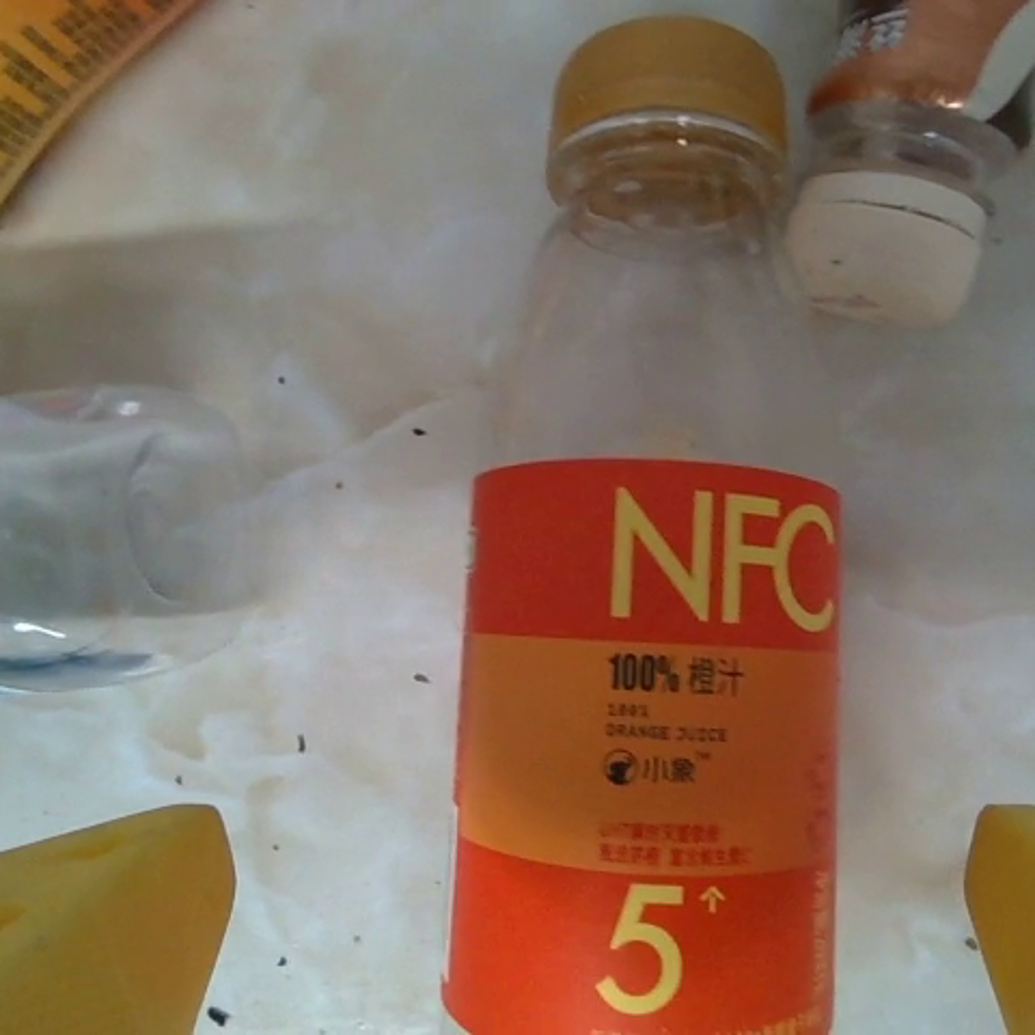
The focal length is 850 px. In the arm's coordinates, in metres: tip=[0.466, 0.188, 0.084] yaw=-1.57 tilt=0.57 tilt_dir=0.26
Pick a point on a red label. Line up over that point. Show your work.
Red label: pixel (645, 889)
Spot straight below the gripper: (614, 823)
Error right in the image ≈ 0.004 m
Error up in the image ≈ -0.008 m
Image right, in the arm's axes = (cos(yaw), sin(yaw)) = (cos(-1.57), sin(-1.57)) = (0.001, -1.000)
Image up, in the arm's axes = (-sin(yaw), cos(yaw)) = (1.000, 0.001)
Move = error right × image right + error up × image up = 0.004 × (0.001, -1.000) + (-0.008) × (1.000, 0.001) = (-0.008, -0.004) m
Goal = tip + move = (0.466, 0.188) + (-0.008, -0.004) = (0.458, 0.184) m
Distance to move = √((-0.008)² + (-0.004)²) = 0.009 m
Lined up to begin with (within 0.02 m)? 0.009 < 0.02, so yes
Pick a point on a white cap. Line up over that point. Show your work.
White cap: pixel (885, 246)
Spot straight below the gripper: (614, 823)
Error right in the image ≈ 0.040 m
Error up in the image ≈ 0.083 m
Image right, in the arm's axes = (cos(yaw), sin(yaw)) = (cos(-1.57), sin(-1.57)) = (0.001, -1.000)
Image up, in the arm's axes = (-sin(yaw), cos(yaw)) = (1.000, 0.001)
Move = error right × image right + error up × image up = 0.040 × (0.001, -1.000) + 0.083 × (1.000, 0.001) = (0.083, -0.040) m
Goal = tip + move = (0.466, 0.188) + (0.083, -0.040) = (0.549, 0.148) m
Distance to move = √(0.083² + (-0.040)²) = 0.092 m
Lined up to begin with (within 0.02 m)? 0.092 ≥ 0.02, so no
